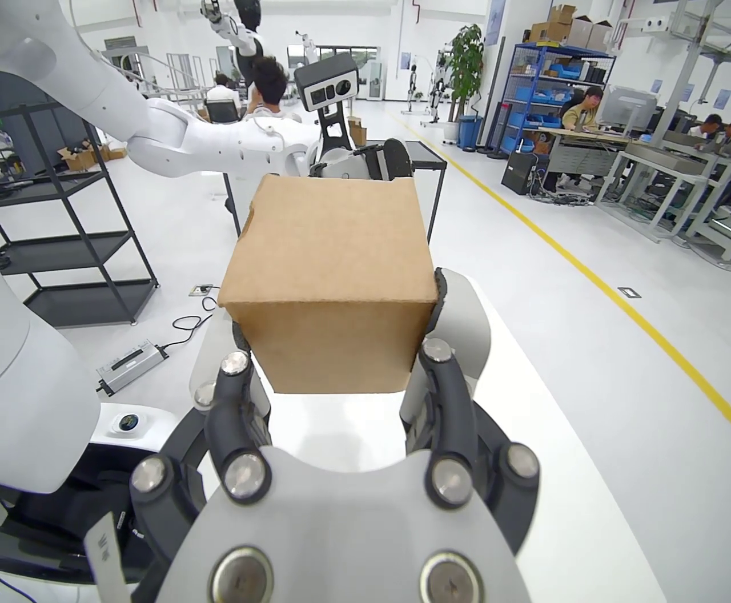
Can the hand, opened 10 cm, get around the brown carton? Write 1 for yes and 0 for no.
1

Need the brown carton's length. In cm, please.
11.4 cm

What's the camera's distance to the brown carton (cm)?
10.0 cm

